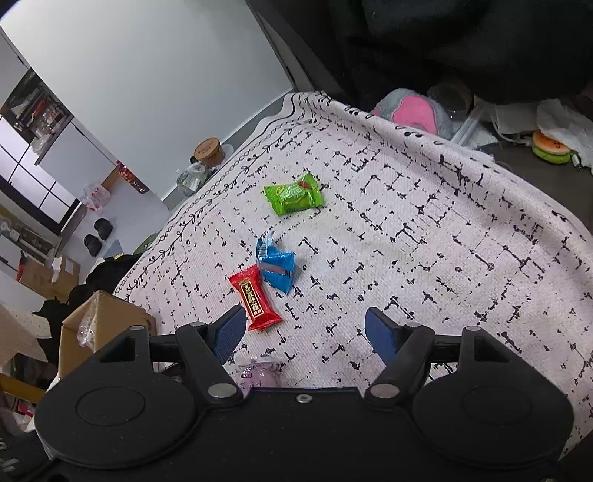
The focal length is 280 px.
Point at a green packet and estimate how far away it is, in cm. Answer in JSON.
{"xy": [294, 194], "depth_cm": 28.9}
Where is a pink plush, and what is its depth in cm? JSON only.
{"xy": [411, 111], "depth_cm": 25.7}
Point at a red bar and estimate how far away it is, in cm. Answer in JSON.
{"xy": [255, 297], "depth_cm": 26.2}
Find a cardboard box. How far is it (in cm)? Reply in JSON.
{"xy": [100, 319], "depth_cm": 24.4}
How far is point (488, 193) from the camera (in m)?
0.182
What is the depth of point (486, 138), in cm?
27.2
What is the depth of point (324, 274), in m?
0.256
